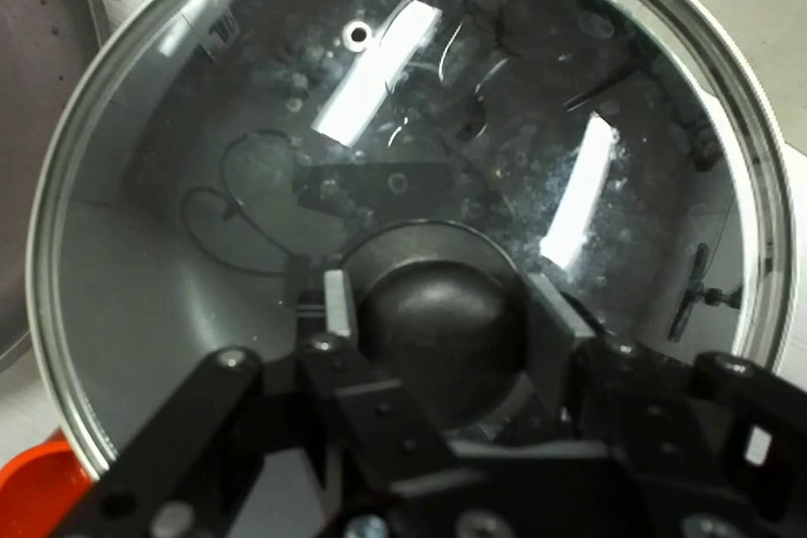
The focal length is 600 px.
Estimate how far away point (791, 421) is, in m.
0.103
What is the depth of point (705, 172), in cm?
20.2
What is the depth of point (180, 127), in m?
0.198
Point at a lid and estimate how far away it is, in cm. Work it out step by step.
Pixel: (339, 93)
Edge pixels: (33, 232), (768, 112)
Span in the image = √((768 - 33)² + (232 - 112)²) = 745 px
True span ≈ 24.4 cm
Depth = focal length × true span / span in the image = 600 × 24.4 / 745 = 19.7 cm
